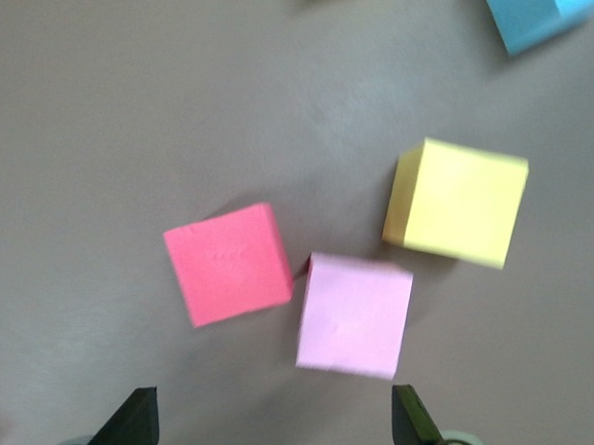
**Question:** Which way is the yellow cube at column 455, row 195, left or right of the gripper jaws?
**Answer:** Right.

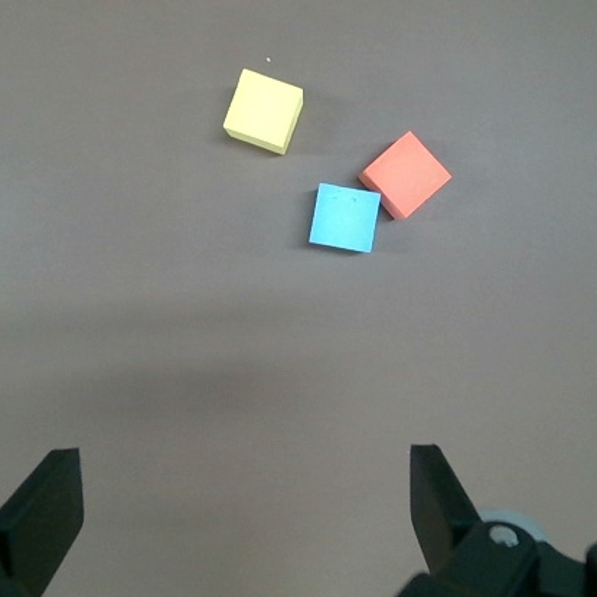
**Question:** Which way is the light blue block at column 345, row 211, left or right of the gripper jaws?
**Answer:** Right.

